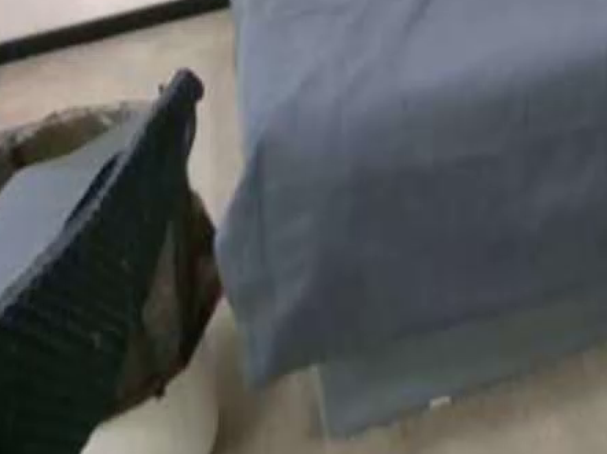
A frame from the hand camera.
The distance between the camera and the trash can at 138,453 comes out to 65.3 cm.
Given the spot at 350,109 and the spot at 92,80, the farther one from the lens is the spot at 92,80.
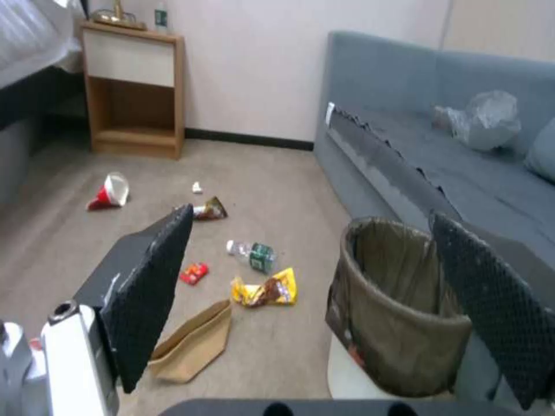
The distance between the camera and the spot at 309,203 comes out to 126.1 cm.
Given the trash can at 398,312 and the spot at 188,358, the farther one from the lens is the spot at 188,358.
